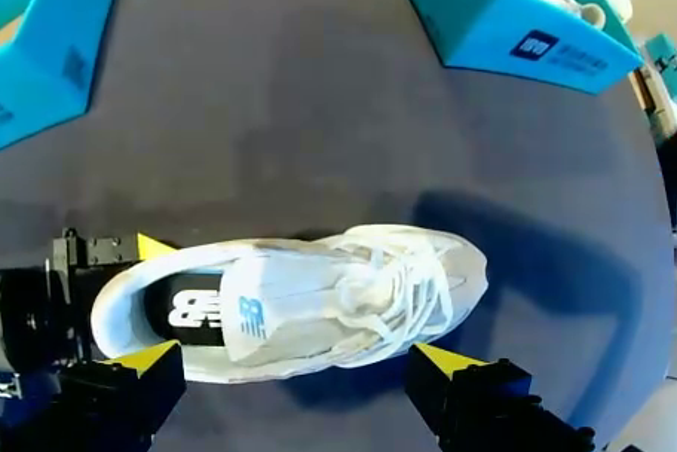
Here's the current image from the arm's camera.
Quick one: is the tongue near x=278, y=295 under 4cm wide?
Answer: Nope.
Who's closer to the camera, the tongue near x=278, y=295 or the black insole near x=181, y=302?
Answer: The tongue.
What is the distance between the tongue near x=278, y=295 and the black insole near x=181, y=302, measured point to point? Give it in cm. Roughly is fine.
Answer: 9cm.
